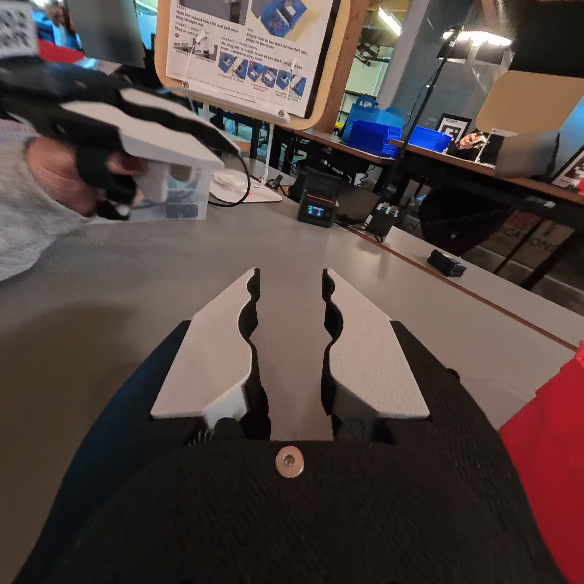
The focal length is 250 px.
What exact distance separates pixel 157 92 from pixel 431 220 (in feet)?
6.623

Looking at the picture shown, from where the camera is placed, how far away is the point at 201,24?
1.472ft

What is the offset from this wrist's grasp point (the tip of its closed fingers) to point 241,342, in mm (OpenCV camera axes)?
(-17, 30, -69)

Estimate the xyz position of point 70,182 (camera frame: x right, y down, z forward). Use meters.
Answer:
(-0.175, -0.087, 0.194)

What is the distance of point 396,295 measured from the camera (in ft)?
1.198

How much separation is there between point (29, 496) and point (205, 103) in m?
0.601

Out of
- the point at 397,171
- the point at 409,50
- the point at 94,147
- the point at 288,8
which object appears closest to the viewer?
the point at 94,147

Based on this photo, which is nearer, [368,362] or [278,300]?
[368,362]

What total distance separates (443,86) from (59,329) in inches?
167.69

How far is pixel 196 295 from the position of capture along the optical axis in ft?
0.874

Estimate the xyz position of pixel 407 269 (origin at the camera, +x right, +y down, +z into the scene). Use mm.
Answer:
(210, -41, 447)

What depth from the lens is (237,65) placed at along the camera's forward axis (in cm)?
46.6

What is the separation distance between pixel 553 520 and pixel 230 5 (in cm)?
75.9

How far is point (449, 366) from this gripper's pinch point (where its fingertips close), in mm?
231

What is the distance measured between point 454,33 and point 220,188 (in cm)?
151.5

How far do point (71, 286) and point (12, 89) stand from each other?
15.2 centimetres

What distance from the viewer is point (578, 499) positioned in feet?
0.448

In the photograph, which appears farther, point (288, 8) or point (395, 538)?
point (288, 8)

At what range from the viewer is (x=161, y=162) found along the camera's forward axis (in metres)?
0.179

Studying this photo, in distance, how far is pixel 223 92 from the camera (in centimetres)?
48.0

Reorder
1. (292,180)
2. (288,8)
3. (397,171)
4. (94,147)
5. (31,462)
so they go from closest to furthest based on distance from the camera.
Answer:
(31,462)
(94,147)
(288,8)
(292,180)
(397,171)

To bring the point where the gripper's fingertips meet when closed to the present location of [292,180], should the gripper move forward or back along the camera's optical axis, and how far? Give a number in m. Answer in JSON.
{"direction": "forward", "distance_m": 0.615}

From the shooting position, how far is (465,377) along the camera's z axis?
0.262 meters

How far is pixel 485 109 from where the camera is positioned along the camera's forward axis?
123.7 cm

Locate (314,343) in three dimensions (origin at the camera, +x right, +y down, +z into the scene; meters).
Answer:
(0.023, 0.053, 0.251)

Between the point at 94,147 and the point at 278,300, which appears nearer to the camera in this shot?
the point at 94,147

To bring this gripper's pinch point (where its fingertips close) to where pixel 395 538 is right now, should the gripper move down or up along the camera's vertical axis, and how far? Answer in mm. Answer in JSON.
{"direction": "down", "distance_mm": 54}
